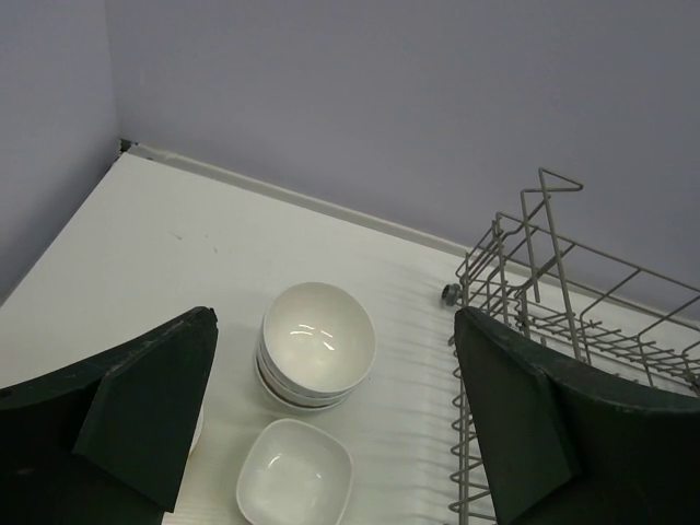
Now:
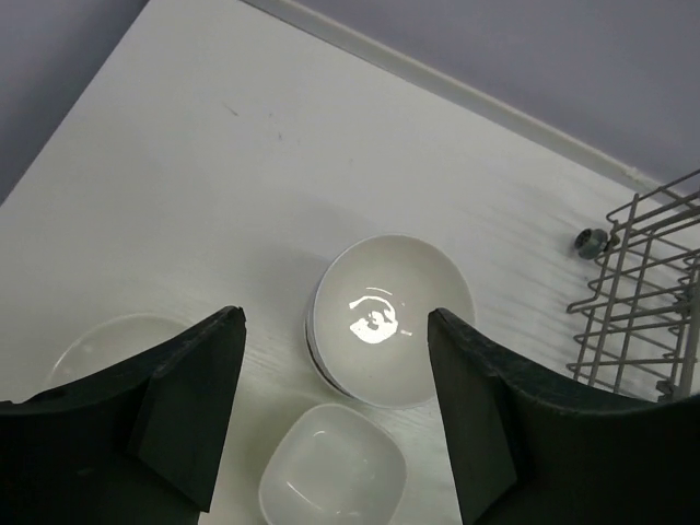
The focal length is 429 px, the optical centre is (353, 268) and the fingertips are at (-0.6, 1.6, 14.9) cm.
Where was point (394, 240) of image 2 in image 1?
[314, 285]
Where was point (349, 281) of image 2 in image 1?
[288, 318]
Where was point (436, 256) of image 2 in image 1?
[347, 299]
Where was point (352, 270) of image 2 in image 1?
[288, 310]
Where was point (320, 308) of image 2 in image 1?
[269, 335]
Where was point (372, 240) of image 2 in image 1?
[298, 285]
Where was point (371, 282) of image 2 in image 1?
[303, 321]
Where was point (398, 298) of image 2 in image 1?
[325, 332]
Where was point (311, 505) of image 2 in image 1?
[280, 520]
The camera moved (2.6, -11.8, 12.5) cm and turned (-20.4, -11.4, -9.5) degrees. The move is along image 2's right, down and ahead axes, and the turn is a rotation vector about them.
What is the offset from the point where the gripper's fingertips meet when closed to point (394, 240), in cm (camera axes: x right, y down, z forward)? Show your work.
Same point in image 1: (314, 285)
Lens distortion: small
With the camera's turn undone = (314, 285) rotated by (20.4, 11.4, 9.5) degrees = (411, 128)
Shift in y = 128 - 240 = -112 px
Pixels from centre = 128 - 268 = -140 px
Depth = (focal length * move down - pixels from centre * move ahead) / shift = (429 * (-11.8) - (-140) * 12.5) / (-112) = (-5062.2 - (-1750)) / (-112) = -3312.2 / (-112) = 29.6 cm
Right of the camera = (x - centre x) * depth / focal length = (394 - 353) * 29.6 / 429 = 2.8 cm
Down from the camera = (y - centre y) * depth / focal length = (240 - 268) * 29.6 / 429 = -1.9 cm
From the fingertips = (right, down, depth) - fingertips = (2.8, -1.9, 29.6) - (-0.6, 1.6, 14.9) = (3.4, -3.5, 14.7) cm
Is that point where the fingertips would close? no
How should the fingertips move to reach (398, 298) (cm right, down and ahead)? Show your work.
Same point in image 1: (325, 332)
Lens distortion: small
With the camera's turn undone = (325, 332) rotated by (20.4, 11.4, 9.5) degrees = (414, 179)
Shift in y = 179 - 298 = -119 px
Pixels from centre = 179 - 268 = -89 px
Depth = (focal length * move down - pixels from centre * move ahead) / shift = (429 * (-11.8) - (-89) * 12.5) / (-119) = (-5062.2 - (-1112.5)) / (-119) = -3949.7 / (-119) = 33.2 cm
Right of the camera = (x - centre x) * depth / focal length = (398 - 353) * 33.2 / 429 = 3.5 cm
Down from the camera = (y - centre y) * depth / focal length = (298 - 268) * 33.2 / 429 = 2.3 cm
From the fingertips = (right, down, depth) - fingertips = (3.5, 2.3, 33.2) - (-0.6, 1.6, 14.9) = (4.1, 0.7, 18.3) cm
Is that point where the fingertips would close? no
